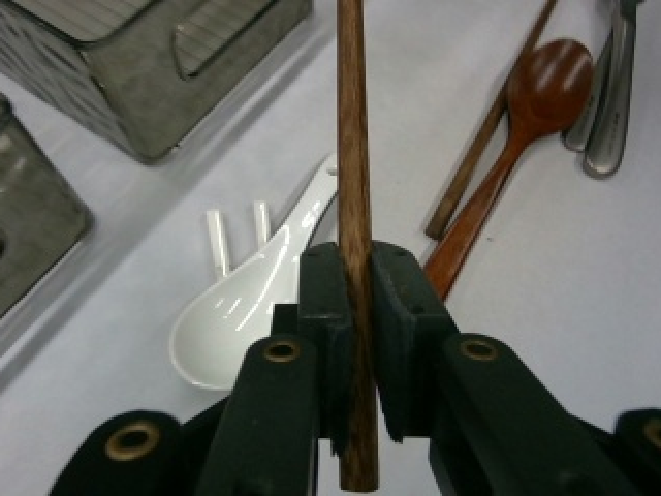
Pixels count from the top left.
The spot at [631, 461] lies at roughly 0.055 meters from the camera.
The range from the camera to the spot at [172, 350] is 0.162 meters.
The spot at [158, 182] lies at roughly 0.223 meters from the camera.
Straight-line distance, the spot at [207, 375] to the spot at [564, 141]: 0.217 meters.
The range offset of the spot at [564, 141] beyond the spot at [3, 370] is 0.065 meters.
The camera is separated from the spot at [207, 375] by 0.159 meters.
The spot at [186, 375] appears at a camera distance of 0.156 meters.
